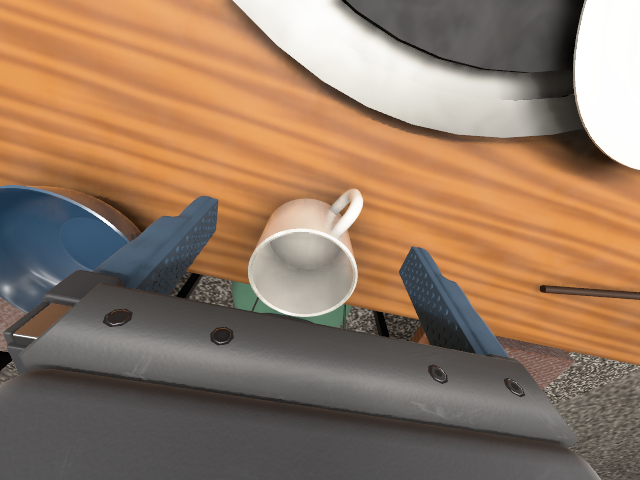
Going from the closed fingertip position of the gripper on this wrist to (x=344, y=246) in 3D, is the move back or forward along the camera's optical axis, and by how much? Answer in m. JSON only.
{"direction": "forward", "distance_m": 0.073}

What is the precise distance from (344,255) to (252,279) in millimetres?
106

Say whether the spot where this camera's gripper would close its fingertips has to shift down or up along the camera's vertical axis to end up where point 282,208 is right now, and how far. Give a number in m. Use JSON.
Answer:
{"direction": "up", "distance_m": 0.032}

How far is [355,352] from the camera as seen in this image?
0.202ft

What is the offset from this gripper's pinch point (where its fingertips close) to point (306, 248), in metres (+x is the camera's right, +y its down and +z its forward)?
(-0.013, 0.011, 0.161)

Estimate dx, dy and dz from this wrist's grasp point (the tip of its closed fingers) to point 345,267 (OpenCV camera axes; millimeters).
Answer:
(30, 30, 128)

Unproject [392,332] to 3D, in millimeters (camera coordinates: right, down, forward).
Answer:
(404, 516, 1474)

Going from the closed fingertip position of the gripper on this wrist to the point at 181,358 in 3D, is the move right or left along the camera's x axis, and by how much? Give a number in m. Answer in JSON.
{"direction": "left", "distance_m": 0.024}

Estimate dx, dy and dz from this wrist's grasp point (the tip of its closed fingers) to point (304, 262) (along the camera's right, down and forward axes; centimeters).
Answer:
(-1.6, 2.9, 17.1)

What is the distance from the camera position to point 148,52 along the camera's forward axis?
22.6cm

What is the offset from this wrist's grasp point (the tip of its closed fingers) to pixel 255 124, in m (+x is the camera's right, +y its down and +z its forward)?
(-0.059, -0.109, 0.100)

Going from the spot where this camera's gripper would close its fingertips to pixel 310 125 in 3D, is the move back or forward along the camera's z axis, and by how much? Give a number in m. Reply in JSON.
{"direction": "forward", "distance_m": 0.101}

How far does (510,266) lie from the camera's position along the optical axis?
332 mm

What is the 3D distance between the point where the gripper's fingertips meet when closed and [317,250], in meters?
0.16

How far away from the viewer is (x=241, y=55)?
0.23 meters

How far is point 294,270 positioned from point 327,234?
116 mm

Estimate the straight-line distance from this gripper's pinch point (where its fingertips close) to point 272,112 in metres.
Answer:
0.16

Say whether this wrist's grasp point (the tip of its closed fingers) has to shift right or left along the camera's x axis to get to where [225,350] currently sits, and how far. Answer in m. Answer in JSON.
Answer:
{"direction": "left", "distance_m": 0.017}

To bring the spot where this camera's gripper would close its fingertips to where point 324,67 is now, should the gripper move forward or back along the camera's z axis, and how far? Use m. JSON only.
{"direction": "forward", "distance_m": 0.063}

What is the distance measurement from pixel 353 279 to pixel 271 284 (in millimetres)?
89
